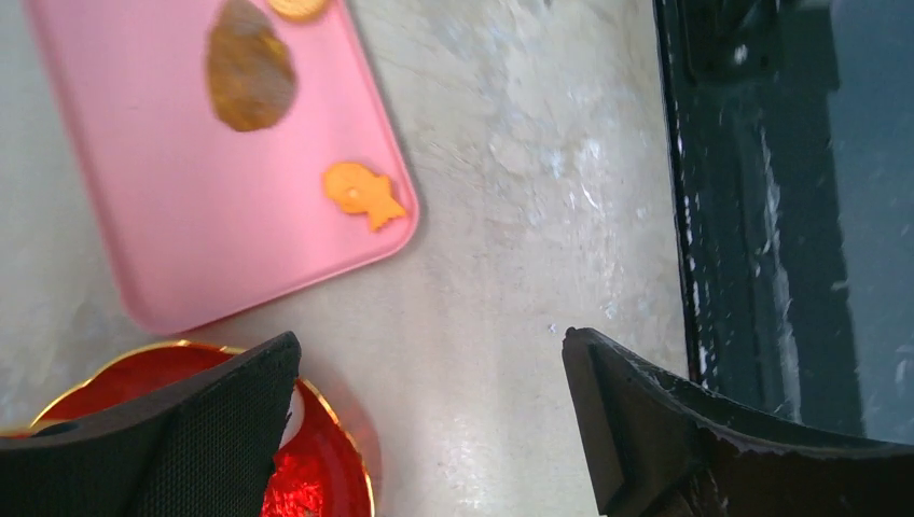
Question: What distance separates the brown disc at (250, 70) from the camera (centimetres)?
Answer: around 32.4 centimetres

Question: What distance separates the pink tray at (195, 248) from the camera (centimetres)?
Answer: around 33.6 centimetres

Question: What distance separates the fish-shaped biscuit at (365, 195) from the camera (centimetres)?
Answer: around 33.0 centimetres

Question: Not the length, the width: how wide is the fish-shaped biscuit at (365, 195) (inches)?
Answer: around 1.3 inches

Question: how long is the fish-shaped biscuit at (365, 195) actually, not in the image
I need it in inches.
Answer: around 2.4 inches

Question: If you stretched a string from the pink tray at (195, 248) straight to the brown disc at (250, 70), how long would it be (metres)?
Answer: around 0.134 metres

